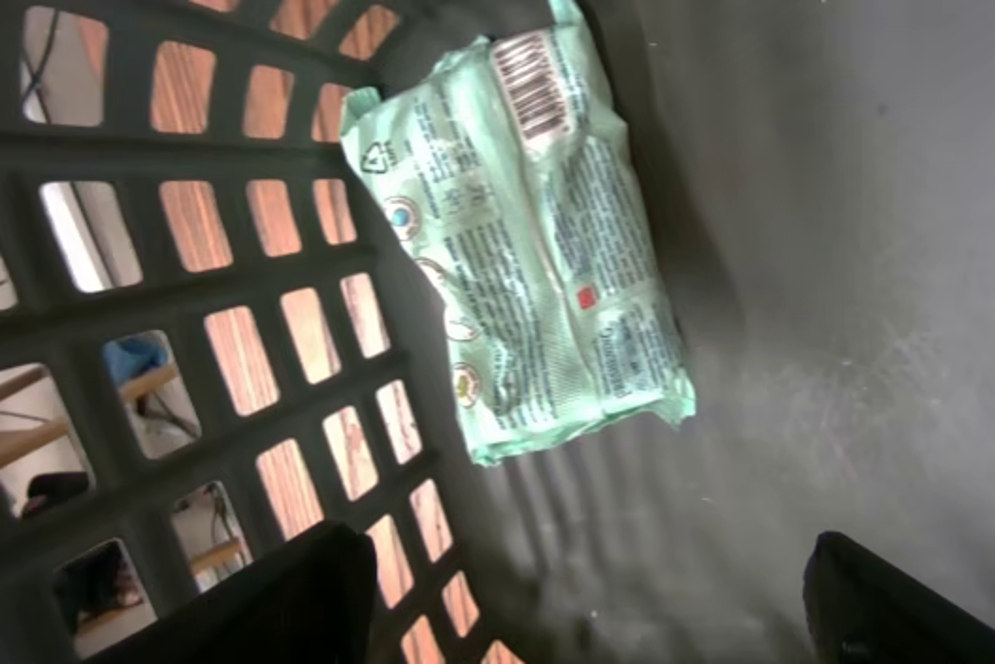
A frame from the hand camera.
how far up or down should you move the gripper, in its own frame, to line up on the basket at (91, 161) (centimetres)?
up by 5.2
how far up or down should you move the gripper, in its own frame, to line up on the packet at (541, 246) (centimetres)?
up by 2.0
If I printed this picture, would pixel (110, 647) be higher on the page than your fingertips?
no
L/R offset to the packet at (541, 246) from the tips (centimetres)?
left by 1.1
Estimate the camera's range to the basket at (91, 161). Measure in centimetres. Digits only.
11.8
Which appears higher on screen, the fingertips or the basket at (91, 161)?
the basket at (91, 161)
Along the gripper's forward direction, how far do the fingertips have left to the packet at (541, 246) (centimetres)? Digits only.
9.6
